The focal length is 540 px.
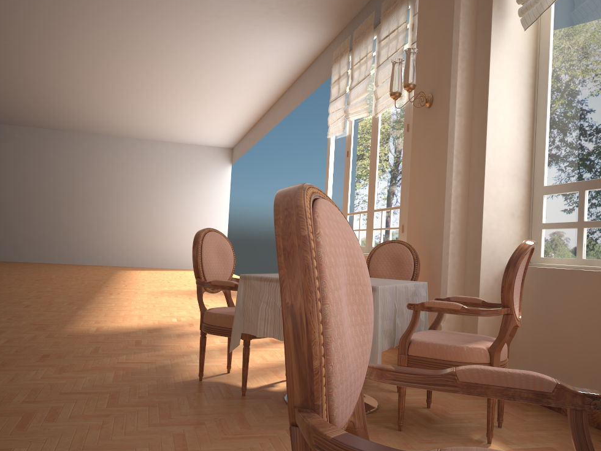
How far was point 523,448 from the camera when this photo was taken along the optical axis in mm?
2396

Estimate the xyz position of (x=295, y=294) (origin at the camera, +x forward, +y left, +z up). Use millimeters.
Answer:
(687, 7, -88)

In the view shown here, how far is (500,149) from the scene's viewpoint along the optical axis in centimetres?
354

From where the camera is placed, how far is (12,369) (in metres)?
3.28

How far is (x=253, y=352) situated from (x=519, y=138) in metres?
2.48

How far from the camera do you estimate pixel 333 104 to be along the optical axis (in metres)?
7.51

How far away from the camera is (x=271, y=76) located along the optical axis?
10.1m

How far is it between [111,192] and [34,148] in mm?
2496

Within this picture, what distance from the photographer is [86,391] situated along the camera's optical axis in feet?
9.50

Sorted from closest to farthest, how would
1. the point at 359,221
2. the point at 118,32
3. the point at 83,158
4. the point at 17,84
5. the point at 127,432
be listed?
the point at 127,432
the point at 359,221
the point at 118,32
the point at 17,84
the point at 83,158

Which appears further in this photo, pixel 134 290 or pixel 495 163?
pixel 134 290

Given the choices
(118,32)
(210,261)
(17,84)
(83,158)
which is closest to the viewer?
(210,261)

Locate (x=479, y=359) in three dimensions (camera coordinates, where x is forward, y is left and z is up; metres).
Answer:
(2.43, -0.80, -0.60)

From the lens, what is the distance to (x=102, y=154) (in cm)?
1667

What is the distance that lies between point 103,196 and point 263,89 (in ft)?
26.1

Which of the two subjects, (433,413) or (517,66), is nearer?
(433,413)

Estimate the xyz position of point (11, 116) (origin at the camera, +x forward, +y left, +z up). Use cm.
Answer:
(1485, 789, 296)

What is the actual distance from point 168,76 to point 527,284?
8756 mm

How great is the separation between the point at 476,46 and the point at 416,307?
207 cm

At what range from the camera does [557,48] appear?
3.46 meters

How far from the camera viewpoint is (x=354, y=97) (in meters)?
6.68

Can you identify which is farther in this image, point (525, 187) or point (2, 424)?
point (525, 187)

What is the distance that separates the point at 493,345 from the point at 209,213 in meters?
15.6
